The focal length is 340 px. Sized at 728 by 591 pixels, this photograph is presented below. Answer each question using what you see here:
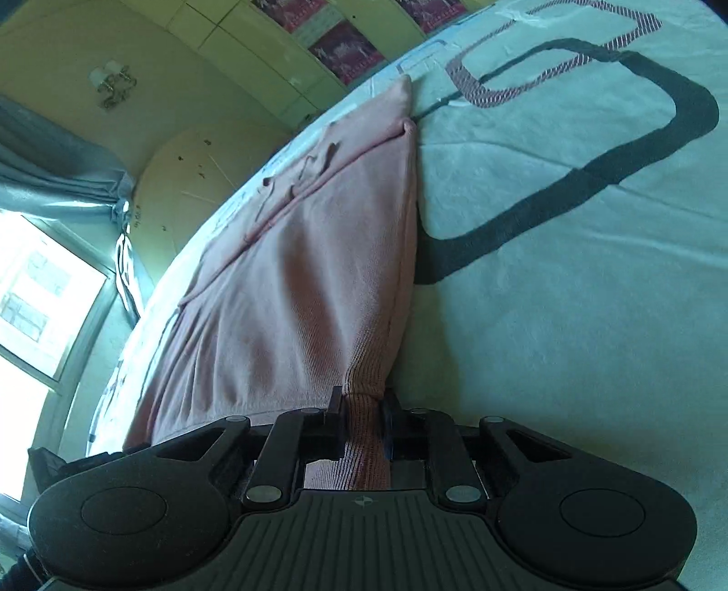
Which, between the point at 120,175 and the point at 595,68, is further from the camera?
the point at 120,175

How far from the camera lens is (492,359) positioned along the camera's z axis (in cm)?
14.1

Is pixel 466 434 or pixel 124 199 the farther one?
pixel 124 199

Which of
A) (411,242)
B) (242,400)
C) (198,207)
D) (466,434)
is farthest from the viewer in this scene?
(198,207)

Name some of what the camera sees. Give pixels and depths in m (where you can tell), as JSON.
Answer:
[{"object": "tied grey curtain", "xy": [59, 191]}, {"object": "sheet", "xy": [568, 341], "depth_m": 0.119}]

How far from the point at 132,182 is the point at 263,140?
1254 millimetres

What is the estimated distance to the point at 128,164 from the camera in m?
1.283

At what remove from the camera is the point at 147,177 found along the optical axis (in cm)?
129.2

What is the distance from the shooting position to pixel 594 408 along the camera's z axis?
0.332ft

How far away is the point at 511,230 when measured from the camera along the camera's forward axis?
0.166 metres

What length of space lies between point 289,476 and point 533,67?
36.8cm

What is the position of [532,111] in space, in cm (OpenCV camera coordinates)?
(12.8, -15.4, 20.1)

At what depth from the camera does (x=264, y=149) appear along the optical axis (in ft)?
6.964

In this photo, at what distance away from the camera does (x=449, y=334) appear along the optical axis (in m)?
0.164

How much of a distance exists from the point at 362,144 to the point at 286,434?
348mm

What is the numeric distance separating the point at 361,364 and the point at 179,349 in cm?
41.2

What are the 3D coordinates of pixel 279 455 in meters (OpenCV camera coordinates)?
(-0.019, 0.032, 0.071)

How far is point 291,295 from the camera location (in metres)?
0.268
